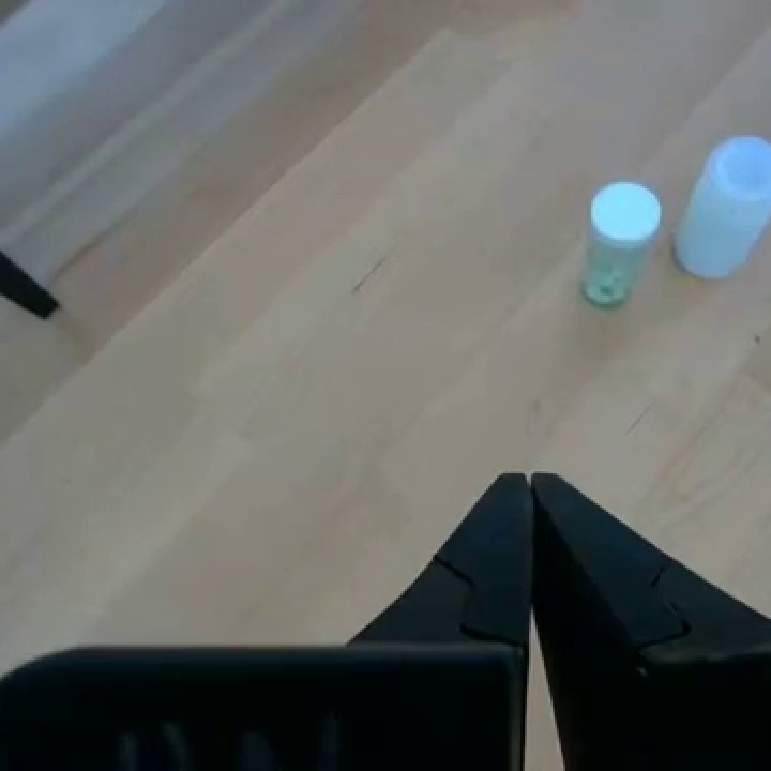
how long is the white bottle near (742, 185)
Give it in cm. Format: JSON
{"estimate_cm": 6.4}

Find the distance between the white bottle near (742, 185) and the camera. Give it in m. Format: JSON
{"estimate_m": 0.271}

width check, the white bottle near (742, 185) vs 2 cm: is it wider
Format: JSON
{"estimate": true}

